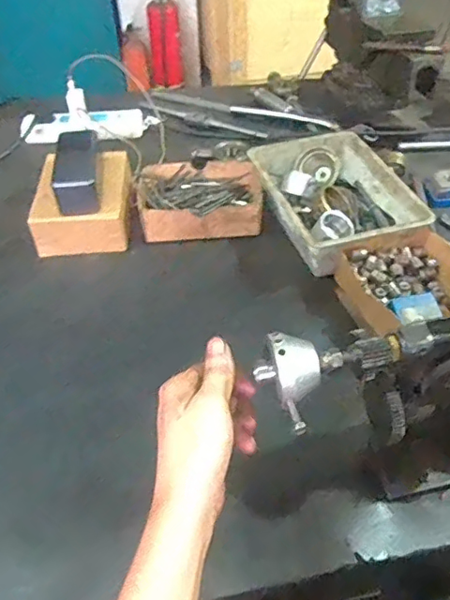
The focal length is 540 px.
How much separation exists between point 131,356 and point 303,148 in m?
0.44

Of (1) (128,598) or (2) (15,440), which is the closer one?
(1) (128,598)

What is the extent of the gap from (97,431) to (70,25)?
7.140 feet

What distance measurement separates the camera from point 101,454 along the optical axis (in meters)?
0.53

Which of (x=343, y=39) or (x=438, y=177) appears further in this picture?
(x=343, y=39)

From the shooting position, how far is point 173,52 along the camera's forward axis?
2256 millimetres

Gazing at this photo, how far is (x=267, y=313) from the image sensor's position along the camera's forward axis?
25.75 inches

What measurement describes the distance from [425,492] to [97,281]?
473mm

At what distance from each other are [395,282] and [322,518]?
31.1 cm

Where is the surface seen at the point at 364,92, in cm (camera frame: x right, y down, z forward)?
(27.4, -40.8, 105.4)

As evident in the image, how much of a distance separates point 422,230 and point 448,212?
0.441 ft

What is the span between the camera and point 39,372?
0.60 meters

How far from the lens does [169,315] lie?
66.6cm

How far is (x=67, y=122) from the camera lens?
96.8 cm

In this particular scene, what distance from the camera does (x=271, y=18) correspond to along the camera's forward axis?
7.177 feet

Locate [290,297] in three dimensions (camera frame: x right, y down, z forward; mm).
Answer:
(82, -3, 671)

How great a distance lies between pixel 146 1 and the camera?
2.22 meters

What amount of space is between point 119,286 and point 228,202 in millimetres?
203

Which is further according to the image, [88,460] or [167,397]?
[88,460]

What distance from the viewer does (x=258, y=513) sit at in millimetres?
455

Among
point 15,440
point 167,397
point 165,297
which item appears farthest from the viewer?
point 165,297

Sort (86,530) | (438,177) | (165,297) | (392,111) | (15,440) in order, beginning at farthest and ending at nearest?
(392,111)
(438,177)
(165,297)
(15,440)
(86,530)

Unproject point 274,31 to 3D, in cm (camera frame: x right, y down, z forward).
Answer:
(20.3, -110.3, 222.5)
